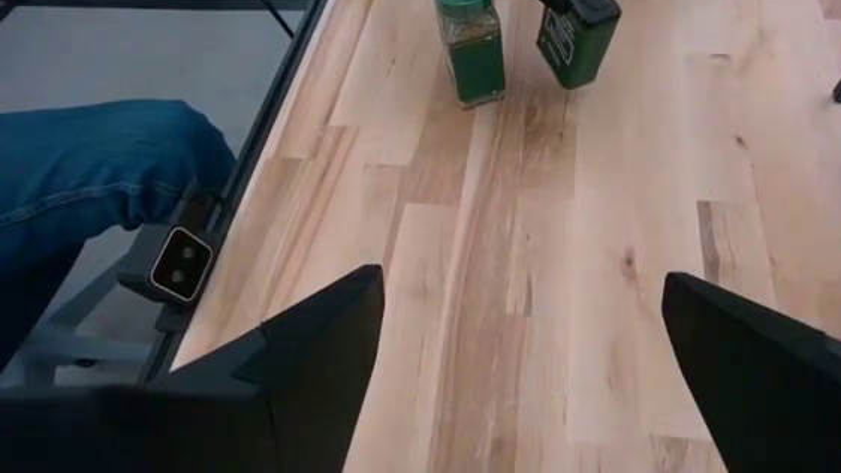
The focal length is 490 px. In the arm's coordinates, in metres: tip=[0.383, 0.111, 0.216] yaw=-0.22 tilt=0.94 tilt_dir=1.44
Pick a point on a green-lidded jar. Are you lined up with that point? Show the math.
Green-lidded jar: at (470, 36)
Going straight down, the gripper lands at: (543, 434)
Offset right in the image ≈ -0.034 m
Offset up in the image ≈ 0.259 m
Image right, in the arm's axes = (cos(yaw), sin(yaw)) = (cos(-0.22), sin(-0.22)) = (0.976, -0.218)
Image up, in the arm's axes = (-sin(yaw), cos(yaw)) = (0.218, 0.976)
Move = offset right × image right + offset up × image up = -0.034 × (0.976, -0.218) + 0.259 × (0.218, 0.976) = (0.023, 0.260) m
New position = tip + move = (0.383, 0.111) + (0.023, 0.260) = (0.406, 0.371) m
Length of the move = √(0.023² + 0.260²) = 0.261 m
Lined up (within 0.02 m)? 0.261 ≥ 0.02, so no
